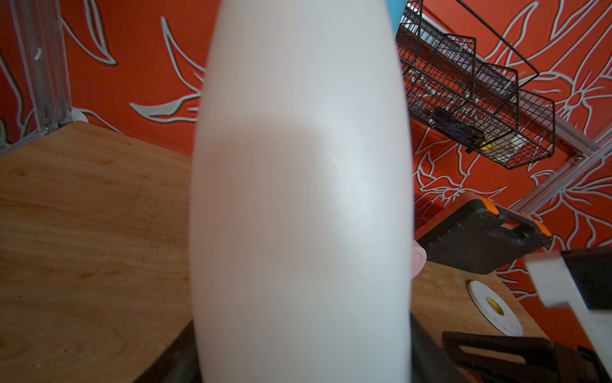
[INFO] estimated depth of pixel column 429, row 243: 50 centimeters
[INFO] pixel column 462, row 205 vs pixel column 128, row 188 farther: pixel column 462, row 205
[INFO] pixel column 353, row 59 distance from viewpoint: 5 centimeters
[INFO] depth reading for pixel column 113, row 299: 23 centimeters
[INFO] pixel column 144, row 221 z distance from camera: 31 centimeters
